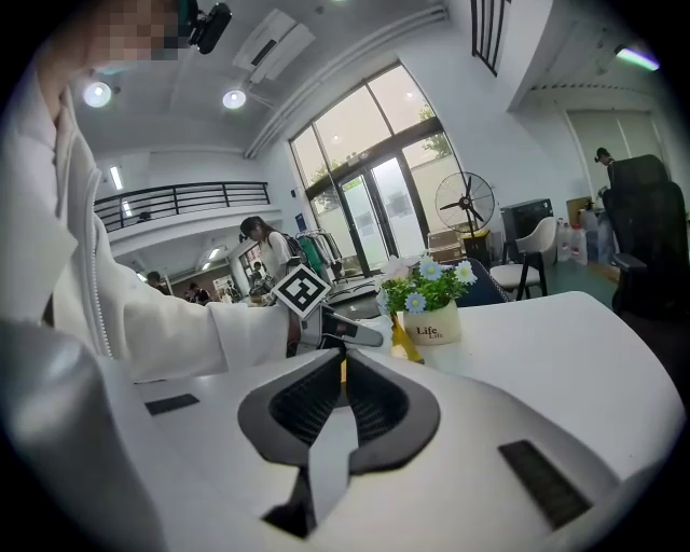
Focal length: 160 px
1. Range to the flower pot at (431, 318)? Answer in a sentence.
Measured from the camera, the flower pot at (431, 318) is 11.1 in away.
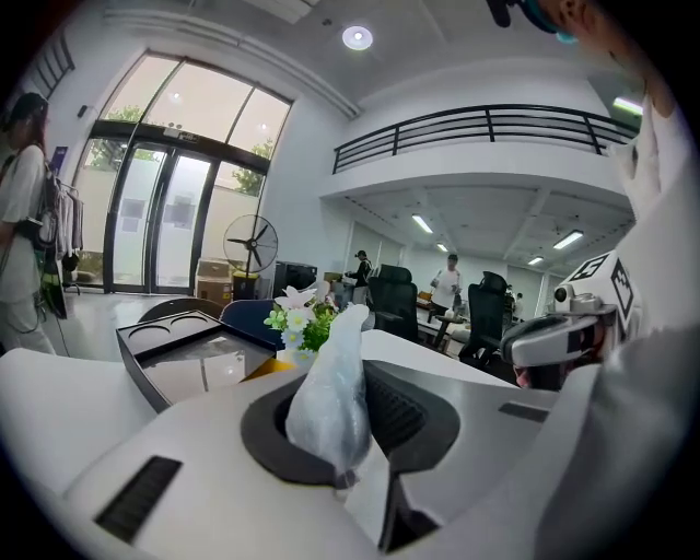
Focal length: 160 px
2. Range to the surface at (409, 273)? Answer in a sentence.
Measured from the camera, the surface at (409, 273) is 59.5 in away.
